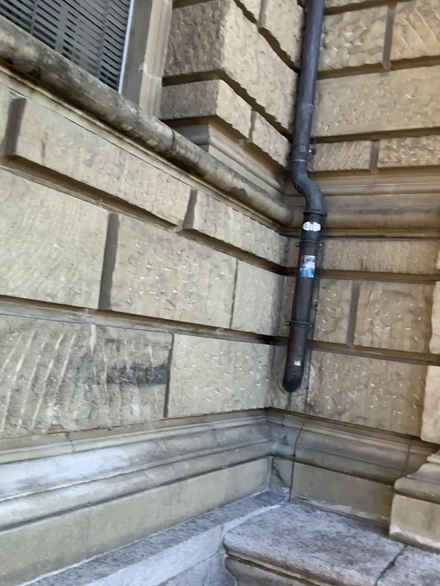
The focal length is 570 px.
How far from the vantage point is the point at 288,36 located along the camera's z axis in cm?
405

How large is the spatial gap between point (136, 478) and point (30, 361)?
32.8 inches

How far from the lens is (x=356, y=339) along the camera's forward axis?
3.87m

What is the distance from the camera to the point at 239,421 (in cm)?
370

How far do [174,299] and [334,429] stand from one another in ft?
5.40

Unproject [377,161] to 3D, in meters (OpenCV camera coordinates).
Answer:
(1.11, -0.93, 4.02)

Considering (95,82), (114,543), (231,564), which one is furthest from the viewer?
(231,564)

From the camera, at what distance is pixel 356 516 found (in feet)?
11.6

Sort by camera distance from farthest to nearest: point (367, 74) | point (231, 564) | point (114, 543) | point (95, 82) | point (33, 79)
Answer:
point (367, 74) > point (231, 564) > point (114, 543) > point (95, 82) > point (33, 79)

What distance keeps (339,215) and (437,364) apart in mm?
1239

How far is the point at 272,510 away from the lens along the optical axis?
3.44 m

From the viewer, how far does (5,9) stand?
282cm

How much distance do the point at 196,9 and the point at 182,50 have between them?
0.91ft

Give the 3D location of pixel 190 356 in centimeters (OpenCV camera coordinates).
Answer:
(-16, 35, 314)

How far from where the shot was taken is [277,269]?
4.00 metres

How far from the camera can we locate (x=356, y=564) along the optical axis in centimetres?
286

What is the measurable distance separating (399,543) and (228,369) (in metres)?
1.35

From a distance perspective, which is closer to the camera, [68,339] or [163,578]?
[68,339]

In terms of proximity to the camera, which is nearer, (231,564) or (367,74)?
(231,564)

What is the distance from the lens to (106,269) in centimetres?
252

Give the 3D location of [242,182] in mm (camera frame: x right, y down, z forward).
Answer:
(140, -695, 3609)

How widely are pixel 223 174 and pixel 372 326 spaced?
143 centimetres

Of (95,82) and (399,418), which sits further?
(399,418)
